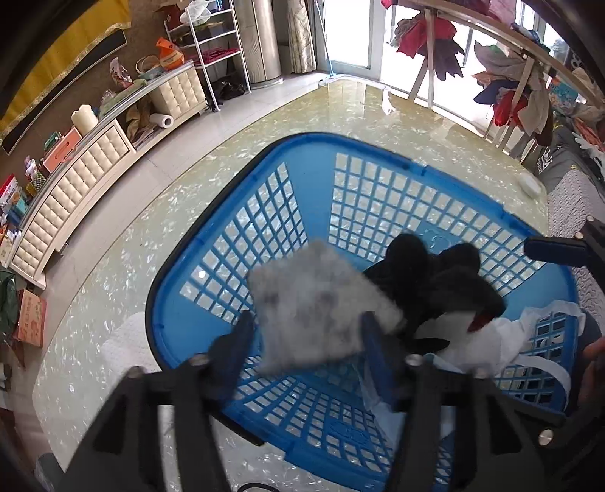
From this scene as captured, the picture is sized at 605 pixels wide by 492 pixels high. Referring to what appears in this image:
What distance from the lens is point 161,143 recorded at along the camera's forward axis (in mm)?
1138

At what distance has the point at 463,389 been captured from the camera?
0.06 metres

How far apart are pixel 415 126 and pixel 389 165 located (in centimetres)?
32.0

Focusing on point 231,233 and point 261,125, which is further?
point 261,125

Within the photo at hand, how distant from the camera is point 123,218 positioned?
883 mm

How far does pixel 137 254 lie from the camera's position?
264mm

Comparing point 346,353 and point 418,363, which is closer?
point 418,363

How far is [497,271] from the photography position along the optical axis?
5.69 inches

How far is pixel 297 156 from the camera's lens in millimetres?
148

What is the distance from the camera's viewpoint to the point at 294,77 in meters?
1.45

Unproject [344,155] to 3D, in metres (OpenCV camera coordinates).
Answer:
(0.026, -0.068, 0.148)

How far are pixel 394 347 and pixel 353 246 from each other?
146 mm

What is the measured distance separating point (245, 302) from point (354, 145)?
138mm

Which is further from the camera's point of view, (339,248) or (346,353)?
(339,248)

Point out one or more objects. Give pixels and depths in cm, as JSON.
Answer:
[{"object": "blue plastic lattice basket", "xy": [363, 151], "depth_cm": 13.9}]

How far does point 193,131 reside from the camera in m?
1.16

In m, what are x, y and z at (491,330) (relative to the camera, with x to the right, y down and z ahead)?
(0.126, 0.052, 0.113)

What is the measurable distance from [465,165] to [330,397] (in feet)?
1.28
